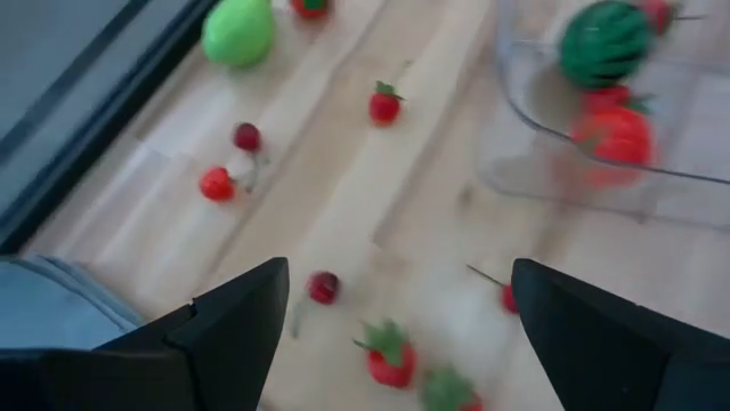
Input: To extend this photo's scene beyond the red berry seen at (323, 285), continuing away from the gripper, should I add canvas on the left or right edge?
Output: left
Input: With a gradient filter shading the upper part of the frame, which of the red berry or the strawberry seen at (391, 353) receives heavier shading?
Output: the red berry
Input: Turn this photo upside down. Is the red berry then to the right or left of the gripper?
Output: right
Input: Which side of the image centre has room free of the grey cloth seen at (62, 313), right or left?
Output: right
